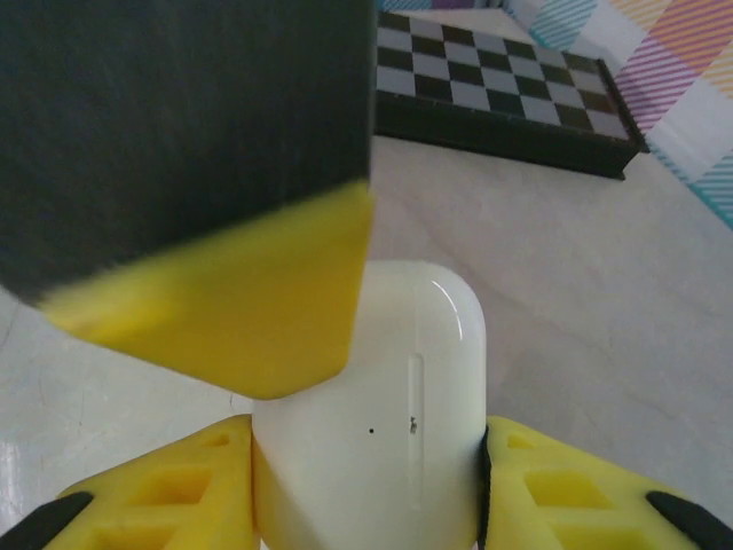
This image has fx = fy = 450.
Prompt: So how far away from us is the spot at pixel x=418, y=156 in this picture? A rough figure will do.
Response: Roughly 46 cm.

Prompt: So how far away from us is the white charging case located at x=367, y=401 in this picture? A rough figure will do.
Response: Roughly 7 cm.

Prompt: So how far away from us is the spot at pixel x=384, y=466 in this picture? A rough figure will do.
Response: Roughly 7 cm.

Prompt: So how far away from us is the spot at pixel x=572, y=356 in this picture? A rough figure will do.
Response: Roughly 36 cm.

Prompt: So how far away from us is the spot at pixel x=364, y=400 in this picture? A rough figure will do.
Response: Roughly 7 cm.

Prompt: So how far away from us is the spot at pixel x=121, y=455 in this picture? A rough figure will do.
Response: Roughly 26 cm.

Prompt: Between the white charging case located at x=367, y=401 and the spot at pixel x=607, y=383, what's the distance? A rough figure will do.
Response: Roughly 34 cm.

